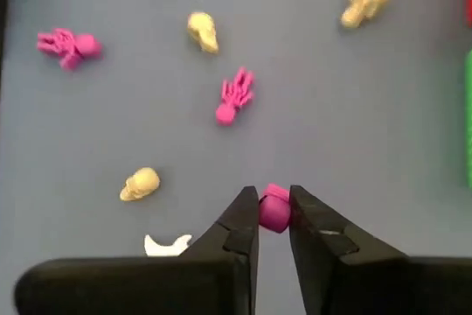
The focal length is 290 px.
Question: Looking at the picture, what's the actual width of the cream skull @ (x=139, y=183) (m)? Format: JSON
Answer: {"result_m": 0.014}

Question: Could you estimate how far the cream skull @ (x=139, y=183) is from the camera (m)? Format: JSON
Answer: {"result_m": 0.159}

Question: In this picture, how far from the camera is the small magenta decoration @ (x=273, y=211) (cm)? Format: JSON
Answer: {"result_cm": 9.4}

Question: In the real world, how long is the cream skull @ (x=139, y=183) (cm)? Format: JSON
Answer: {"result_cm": 2.5}

